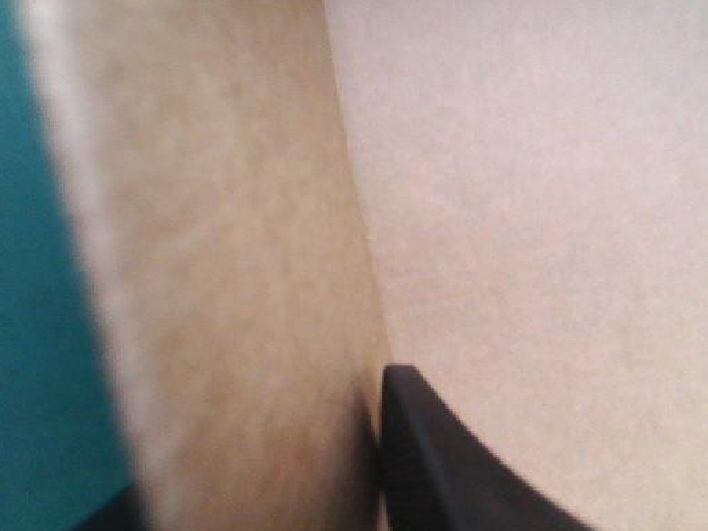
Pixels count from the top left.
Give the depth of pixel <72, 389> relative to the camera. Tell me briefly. Pixel <72, 389> sits 17.7 cm from the camera.
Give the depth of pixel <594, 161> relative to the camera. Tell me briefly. Pixel <594, 161> sits 15.7 cm from the camera.
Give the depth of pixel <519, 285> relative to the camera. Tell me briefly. Pixel <519, 285> sits 16.5 cm from the camera.
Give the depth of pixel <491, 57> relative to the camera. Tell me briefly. Pixel <491, 57> sits 15.1 cm from the camera.
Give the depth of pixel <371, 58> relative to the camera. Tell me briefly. Pixel <371, 58> sits 15.1 cm from the camera.
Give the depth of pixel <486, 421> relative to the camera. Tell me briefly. Pixel <486, 421> sits 17.5 cm from the camera.
